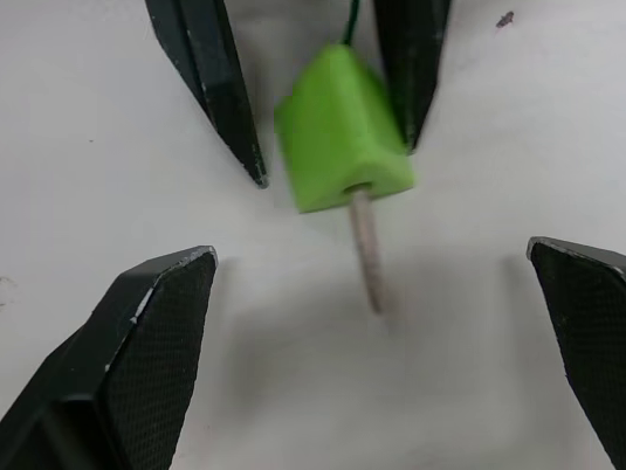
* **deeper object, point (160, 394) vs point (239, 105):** point (239, 105)
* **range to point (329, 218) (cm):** 11.6
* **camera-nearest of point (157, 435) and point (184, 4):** point (157, 435)
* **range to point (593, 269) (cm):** 7.6
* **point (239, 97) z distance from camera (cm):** 10.2
